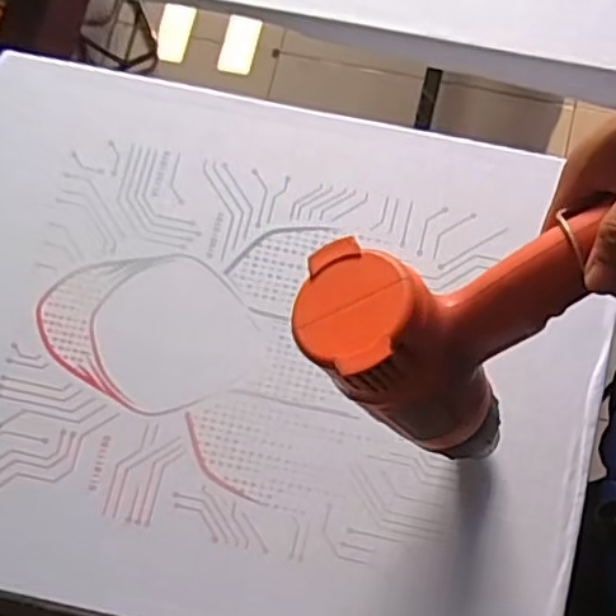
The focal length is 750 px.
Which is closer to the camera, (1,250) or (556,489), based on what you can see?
(556,489)

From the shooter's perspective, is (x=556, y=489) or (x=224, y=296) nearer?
(x=556, y=489)

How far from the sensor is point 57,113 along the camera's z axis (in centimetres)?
64.9

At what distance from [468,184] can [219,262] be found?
198mm

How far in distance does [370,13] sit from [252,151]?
15.0cm

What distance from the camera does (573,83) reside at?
62.5 centimetres

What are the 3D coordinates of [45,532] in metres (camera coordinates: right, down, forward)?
(-0.186, 0.162, 0.548)

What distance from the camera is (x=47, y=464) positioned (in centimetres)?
56.5

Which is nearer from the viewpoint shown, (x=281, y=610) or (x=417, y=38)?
(x=281, y=610)

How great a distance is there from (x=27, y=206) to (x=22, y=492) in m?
0.221

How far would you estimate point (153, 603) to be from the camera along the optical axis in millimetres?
519

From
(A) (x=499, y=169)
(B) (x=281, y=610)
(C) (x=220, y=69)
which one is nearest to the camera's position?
(B) (x=281, y=610)

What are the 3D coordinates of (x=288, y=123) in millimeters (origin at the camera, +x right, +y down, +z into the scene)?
(-12, -142, 622)

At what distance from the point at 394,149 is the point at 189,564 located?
0.344m

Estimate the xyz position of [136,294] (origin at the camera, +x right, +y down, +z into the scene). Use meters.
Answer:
(-0.127, -0.008, 0.593)

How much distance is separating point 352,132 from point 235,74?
1.187 metres

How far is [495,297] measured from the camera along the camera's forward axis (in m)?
0.348

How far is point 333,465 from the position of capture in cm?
53.0

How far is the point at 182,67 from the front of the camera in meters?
1.749

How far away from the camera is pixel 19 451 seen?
0.570m

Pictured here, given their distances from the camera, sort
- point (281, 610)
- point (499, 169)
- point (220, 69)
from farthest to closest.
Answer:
point (220, 69)
point (499, 169)
point (281, 610)

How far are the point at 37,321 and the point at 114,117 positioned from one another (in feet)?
0.568

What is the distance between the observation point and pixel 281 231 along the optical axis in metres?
0.592
